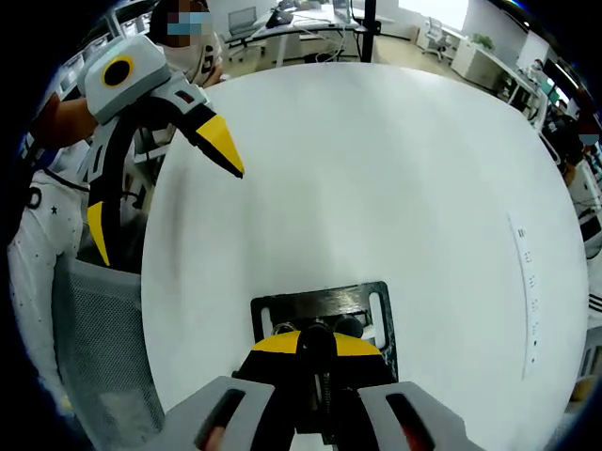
Measure how far the vise @ <324, 303> and the point at <370, 174> are from each other. Give it in centimetres. Tell me briefly.
=> Straight-line distance, the vise @ <324, 303> to the point at <370, 174>: 16.9 centimeters.
Measure how far the point at <454, 183> and the point at <221, 106> are from each other. Give it in centimetres. Tell me briefly.
=> Straight-line distance, the point at <454, 183> to the point at <221, 106>: 44.1 centimeters.
Measure how far the point at <420, 132> and the point at <346, 242> are from each other. Give it in centimetres. Tell me briefly.
=> Straight-line distance, the point at <420, 132> to the point at <346, 242>: 23.6 centimeters.
Measure how far the point at <264, 319> and the point at <308, 101> are from each other. Give it in centimetres. Tell me briefly.
=> Straight-line distance, the point at <264, 319> to the point at <308, 101>: 34.4 centimeters.
is the point at <420, 132> more distant from the lens than the vise @ <324, 303>
True or false?
=> True.
The point at <221, 106> vs the point at <370, 174>: is the first one nearer the camera? True or false?
=> False.
Is the point at <346, 242> less than 8.9 centimeters from the camera? True or false?
=> False.
Can you tell how far the point at <454, 183> is from the camera, in centimetres? Tell me briefly.
=> The camera is separated from the point at <454, 183> by 22.6 centimeters.
